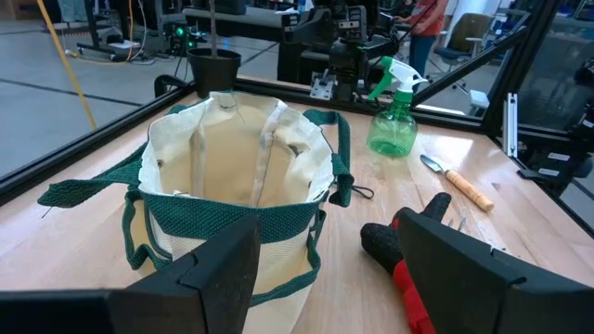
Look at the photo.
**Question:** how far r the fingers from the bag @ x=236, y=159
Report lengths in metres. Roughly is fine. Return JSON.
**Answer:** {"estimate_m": 0.22}

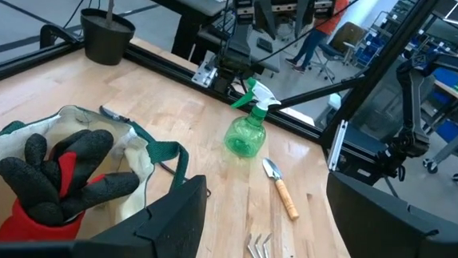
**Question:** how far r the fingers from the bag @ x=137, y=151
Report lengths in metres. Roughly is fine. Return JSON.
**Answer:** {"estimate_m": 0.21}

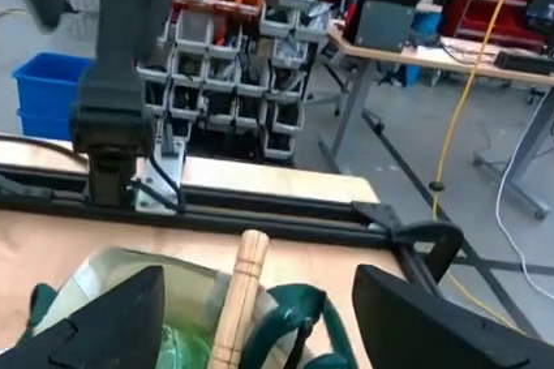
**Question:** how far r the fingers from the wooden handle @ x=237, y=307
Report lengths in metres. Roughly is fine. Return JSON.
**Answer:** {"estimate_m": 0.13}

